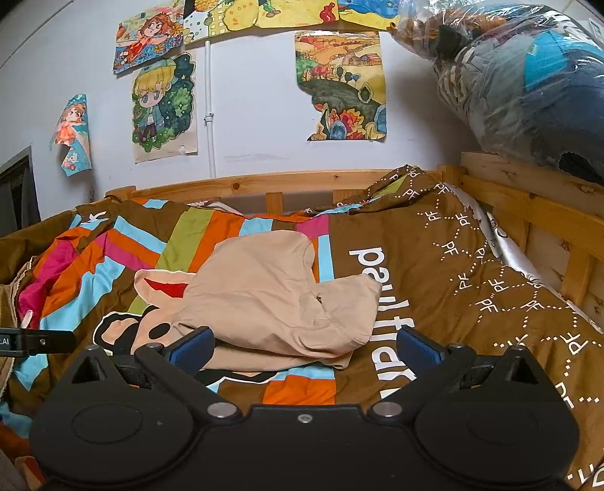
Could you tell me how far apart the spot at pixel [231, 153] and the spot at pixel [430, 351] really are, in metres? ~0.846 m
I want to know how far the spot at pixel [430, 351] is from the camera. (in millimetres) ~94 mm
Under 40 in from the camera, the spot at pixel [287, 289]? Yes
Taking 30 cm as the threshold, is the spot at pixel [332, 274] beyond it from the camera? Yes
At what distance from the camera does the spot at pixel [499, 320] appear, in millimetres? ~300 mm
